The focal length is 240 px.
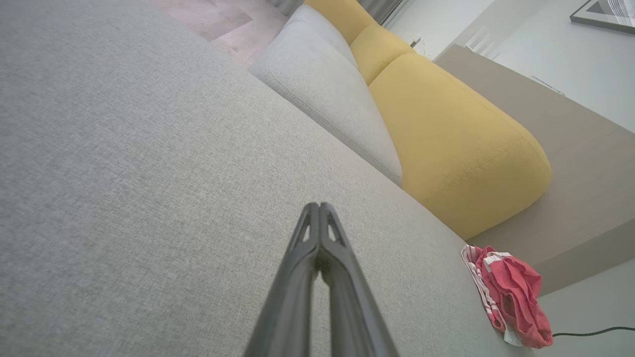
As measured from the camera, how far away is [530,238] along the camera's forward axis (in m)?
0.74

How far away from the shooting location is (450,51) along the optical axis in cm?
161.2

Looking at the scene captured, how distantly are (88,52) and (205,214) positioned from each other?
0.620ft

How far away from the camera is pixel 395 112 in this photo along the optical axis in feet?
3.71

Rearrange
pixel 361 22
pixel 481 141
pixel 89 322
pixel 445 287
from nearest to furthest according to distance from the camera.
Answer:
pixel 89 322
pixel 445 287
pixel 481 141
pixel 361 22

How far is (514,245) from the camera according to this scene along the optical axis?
766 mm

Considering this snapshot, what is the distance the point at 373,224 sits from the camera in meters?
0.33

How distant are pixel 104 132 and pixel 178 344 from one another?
0.510ft

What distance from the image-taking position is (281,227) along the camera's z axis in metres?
0.22

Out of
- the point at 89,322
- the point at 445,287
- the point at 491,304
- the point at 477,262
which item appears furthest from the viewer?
the point at 477,262

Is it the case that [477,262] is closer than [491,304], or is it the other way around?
[491,304]

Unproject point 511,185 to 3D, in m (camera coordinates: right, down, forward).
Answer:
(0.567, -0.010, 0.694)

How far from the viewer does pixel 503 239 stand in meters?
0.80

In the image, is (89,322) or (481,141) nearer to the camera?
(89,322)

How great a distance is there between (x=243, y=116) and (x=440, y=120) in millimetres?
793

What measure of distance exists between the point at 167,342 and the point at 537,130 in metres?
1.22

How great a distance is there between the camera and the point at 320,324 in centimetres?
19.2

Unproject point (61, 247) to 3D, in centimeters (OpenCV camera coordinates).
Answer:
(-13.8, 3.2, 12.4)

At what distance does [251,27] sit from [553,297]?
7.756 feet

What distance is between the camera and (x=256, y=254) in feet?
0.64

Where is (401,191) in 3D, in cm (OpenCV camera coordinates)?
(18.3, 0.4, 53.4)

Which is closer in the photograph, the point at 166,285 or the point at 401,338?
the point at 166,285

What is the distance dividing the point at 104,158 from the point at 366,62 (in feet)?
6.44
